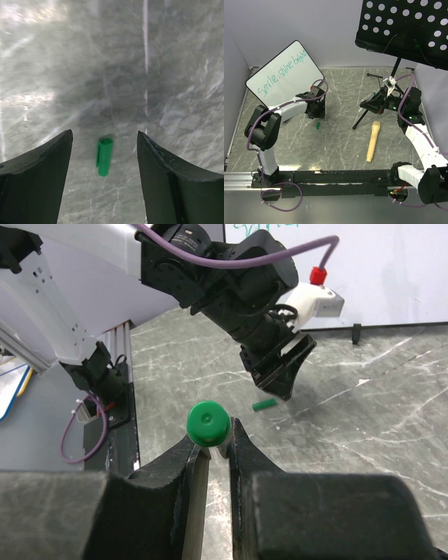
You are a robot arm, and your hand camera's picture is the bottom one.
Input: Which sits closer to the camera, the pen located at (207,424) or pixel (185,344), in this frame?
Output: The pen located at (207,424) is closest.
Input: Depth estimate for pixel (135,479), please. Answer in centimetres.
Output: Looks like 7.0cm.
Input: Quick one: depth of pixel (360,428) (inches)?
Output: Roughly 16.2in.
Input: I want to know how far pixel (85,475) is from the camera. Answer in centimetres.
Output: Estimated at 3.4cm.
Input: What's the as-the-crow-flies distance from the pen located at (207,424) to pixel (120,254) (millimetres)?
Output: Straight line: 276mm.
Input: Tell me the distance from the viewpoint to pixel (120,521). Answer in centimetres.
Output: 3.9cm, roughly.
